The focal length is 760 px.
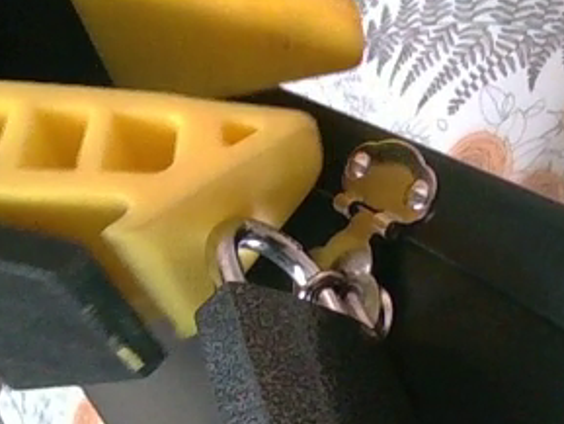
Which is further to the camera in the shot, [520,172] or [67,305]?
[520,172]

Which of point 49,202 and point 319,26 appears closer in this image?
point 49,202

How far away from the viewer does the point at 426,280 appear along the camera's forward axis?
0.117 metres

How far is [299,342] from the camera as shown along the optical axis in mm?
97

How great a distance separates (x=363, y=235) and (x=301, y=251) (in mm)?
12

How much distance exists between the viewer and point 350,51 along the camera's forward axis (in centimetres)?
14.4

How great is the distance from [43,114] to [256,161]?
0.030m

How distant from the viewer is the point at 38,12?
158 mm

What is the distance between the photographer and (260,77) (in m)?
0.156

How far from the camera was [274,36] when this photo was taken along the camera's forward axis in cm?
14.5

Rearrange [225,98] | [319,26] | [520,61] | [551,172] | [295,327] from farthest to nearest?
[520,61], [551,172], [225,98], [319,26], [295,327]

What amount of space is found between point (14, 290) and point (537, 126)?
274 millimetres

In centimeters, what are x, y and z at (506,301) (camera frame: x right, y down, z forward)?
(3.2, 1.3, 10.5)

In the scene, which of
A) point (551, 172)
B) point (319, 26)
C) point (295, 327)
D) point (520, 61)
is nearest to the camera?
point (295, 327)

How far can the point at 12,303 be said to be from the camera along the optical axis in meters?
0.108

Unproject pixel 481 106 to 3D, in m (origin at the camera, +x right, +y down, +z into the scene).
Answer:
(0.095, -0.050, 0.359)

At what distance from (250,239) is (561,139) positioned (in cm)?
24.2

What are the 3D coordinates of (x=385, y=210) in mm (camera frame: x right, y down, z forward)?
(17, 0, 124)

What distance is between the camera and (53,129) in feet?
0.370

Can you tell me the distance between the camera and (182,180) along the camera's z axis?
108 millimetres

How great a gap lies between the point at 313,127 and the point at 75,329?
1.84 inches

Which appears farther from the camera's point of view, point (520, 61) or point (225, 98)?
point (520, 61)

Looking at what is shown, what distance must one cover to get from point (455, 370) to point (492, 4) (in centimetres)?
30.7
